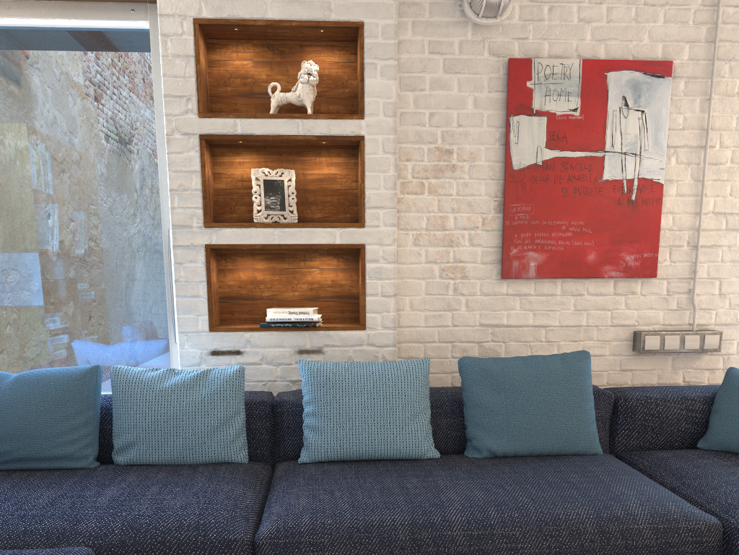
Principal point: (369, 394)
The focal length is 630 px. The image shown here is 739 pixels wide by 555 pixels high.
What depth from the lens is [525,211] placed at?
9.45 feet

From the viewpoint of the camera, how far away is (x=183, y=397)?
2.40m

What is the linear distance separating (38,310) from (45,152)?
0.71 metres

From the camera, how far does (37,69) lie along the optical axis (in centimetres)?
276

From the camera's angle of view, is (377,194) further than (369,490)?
Yes

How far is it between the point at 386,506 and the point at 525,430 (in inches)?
30.1

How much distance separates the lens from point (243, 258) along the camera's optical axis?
286 centimetres

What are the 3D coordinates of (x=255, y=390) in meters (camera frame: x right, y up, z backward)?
(-0.51, 0.02, -2.80)

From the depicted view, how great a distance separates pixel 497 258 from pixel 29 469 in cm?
216

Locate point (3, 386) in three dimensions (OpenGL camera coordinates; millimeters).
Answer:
(-1380, 30, -2376)

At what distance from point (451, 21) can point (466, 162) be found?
589 millimetres

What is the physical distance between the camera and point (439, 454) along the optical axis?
8.03 feet

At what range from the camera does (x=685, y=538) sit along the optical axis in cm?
189

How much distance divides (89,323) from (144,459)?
37.2 inches

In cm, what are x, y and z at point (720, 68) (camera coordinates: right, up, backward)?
(159, 148, -285)

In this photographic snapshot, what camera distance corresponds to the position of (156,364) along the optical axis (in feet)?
9.91

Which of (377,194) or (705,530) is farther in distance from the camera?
(377,194)

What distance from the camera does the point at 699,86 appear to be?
9.39 ft

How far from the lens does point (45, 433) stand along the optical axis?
2327 mm

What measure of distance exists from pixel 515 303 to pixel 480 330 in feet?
0.68

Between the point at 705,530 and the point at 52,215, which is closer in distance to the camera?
the point at 705,530
